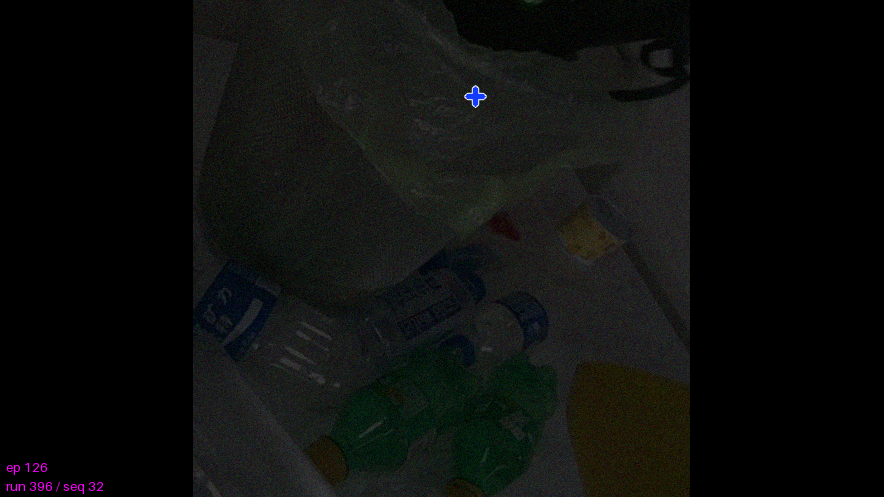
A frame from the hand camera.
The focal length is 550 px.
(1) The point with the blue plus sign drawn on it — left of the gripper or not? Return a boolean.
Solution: False
